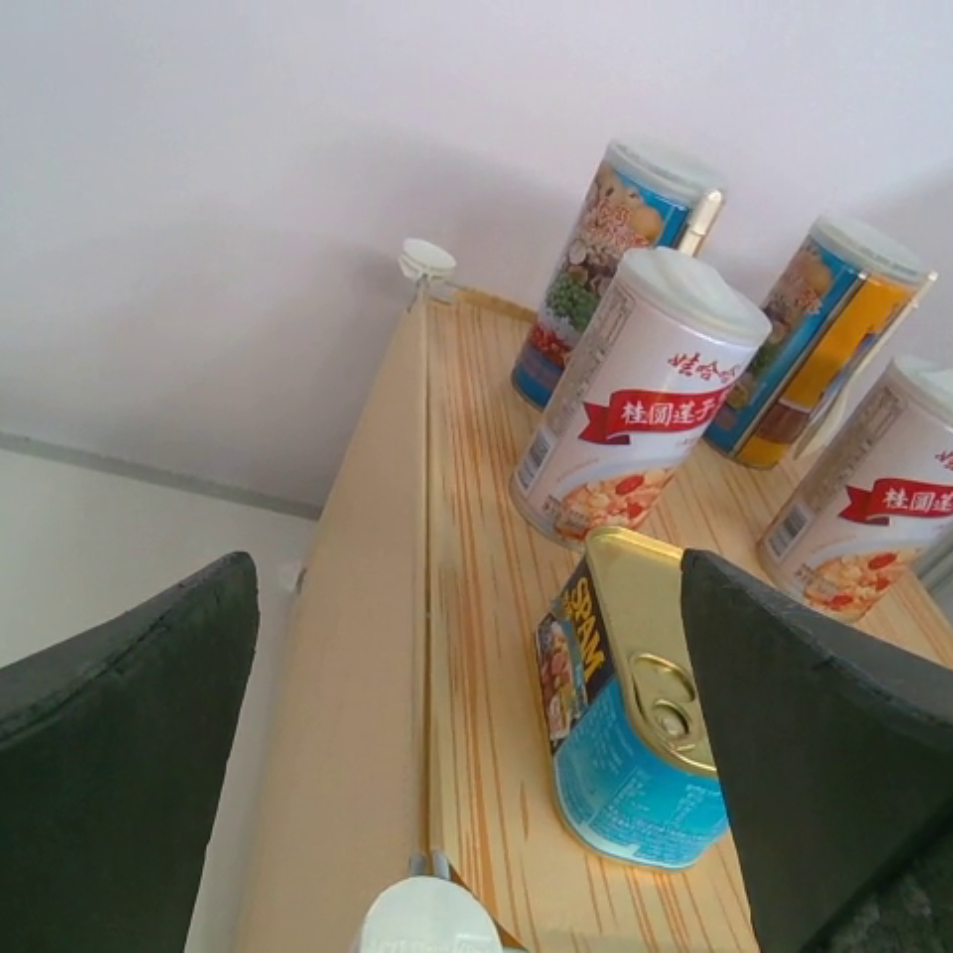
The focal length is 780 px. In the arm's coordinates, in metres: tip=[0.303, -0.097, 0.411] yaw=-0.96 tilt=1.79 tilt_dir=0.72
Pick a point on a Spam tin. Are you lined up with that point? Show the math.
Spam tin: at (634, 765)
Where the gripper would land if lowered straight down: (330, 803)
Offset right in the image ~ 0.072 m
Offset up in the image ~ 0.011 m
Image right, in the arm's axes = (cos(yaw), sin(yaw)) = (cos(-0.96), sin(-0.96)) = (0.574, -0.819)
Image up, in the arm's axes = (-sin(yaw), cos(yaw)) = (0.819, 0.574)
Move = offset right * image right + offset up * image up = 0.072 * (0.574, -0.819) + 0.011 * (0.819, 0.574) = (0.050, -0.053) m
Target = tip + move = (0.303, -0.097) + (0.050, -0.053) = (0.353, -0.150) m
Length of the move = sqrt(0.050**2 + (-0.053)**2) = 0.073 m
Lined up (within 0.02 m)? 0.073 >= 0.02, so no
